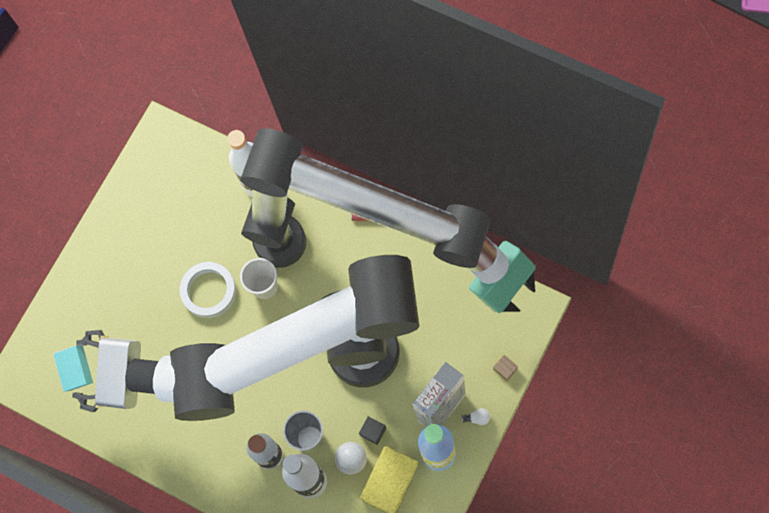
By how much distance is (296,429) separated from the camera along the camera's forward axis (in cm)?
237.4

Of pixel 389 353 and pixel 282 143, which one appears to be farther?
pixel 389 353

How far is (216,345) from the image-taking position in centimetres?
218.7

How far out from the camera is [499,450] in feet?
10.579

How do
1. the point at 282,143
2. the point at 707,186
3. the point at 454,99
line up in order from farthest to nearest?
the point at 707,186 > the point at 454,99 > the point at 282,143

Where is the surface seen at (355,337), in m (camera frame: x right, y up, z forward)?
(-0.048, -0.132, 2.179)

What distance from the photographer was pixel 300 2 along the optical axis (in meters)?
2.607

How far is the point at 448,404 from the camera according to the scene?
228.7 centimetres

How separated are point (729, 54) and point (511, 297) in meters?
1.492

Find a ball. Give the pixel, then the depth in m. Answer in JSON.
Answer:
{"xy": [350, 458], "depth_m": 2.325}

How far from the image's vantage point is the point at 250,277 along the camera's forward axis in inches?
96.84

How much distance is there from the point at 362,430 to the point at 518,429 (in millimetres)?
957

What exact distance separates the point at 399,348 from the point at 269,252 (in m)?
0.301

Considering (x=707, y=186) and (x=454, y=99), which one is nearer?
(x=454, y=99)

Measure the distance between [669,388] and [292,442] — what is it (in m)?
1.239

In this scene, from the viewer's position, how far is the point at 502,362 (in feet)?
7.823

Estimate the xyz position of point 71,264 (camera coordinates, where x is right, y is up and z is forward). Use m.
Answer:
(-0.597, -0.015, 2.530)

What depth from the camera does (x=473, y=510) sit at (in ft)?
10.460

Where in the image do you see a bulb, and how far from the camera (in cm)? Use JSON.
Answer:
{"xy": [477, 417], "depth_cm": 235.8}
